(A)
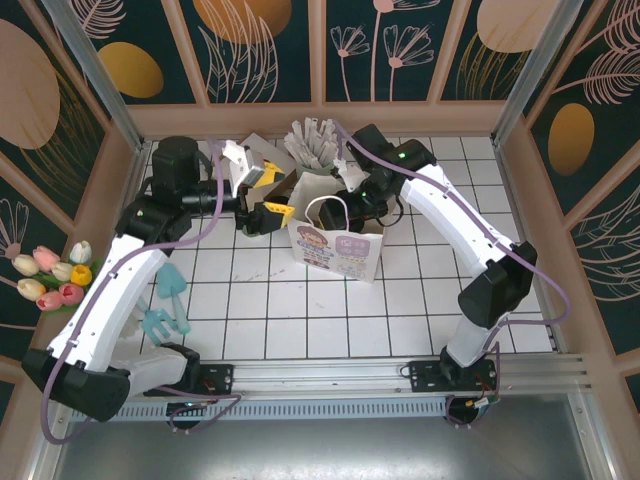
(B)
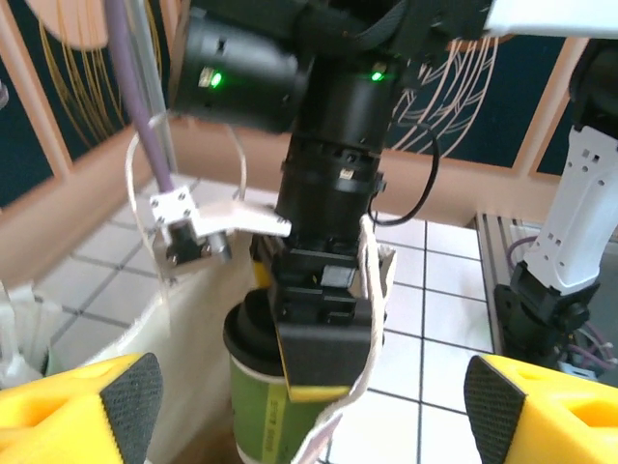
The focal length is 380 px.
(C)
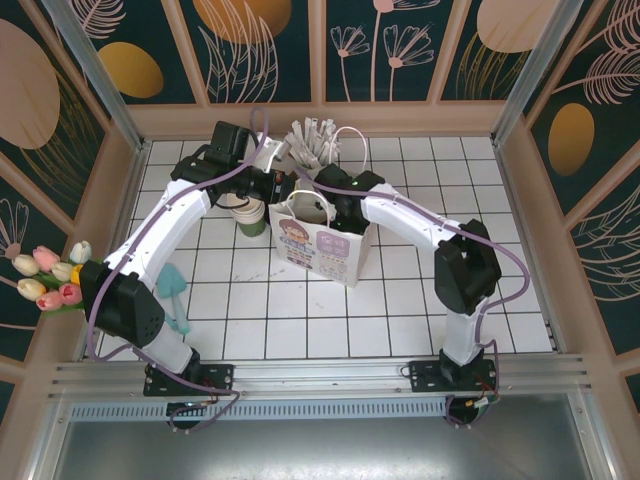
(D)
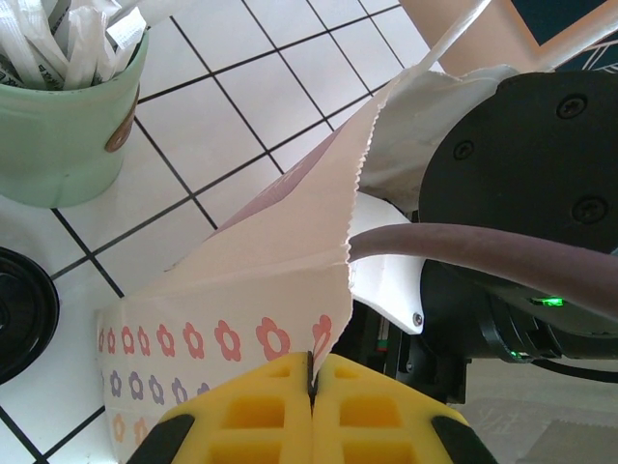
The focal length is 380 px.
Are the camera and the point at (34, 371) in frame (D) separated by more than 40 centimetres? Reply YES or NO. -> NO.
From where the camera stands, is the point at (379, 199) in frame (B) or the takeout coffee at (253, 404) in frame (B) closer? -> takeout coffee at (253, 404) in frame (B)
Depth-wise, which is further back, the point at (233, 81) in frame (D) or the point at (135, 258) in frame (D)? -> point at (233, 81) in frame (D)
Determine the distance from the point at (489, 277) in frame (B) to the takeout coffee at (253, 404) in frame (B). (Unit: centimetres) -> 53.6
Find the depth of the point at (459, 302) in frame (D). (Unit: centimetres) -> 16.9
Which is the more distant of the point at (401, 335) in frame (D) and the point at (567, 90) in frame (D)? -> point at (401, 335) in frame (D)
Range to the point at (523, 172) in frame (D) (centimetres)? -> 9.2
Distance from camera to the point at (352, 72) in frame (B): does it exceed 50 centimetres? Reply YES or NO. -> NO.
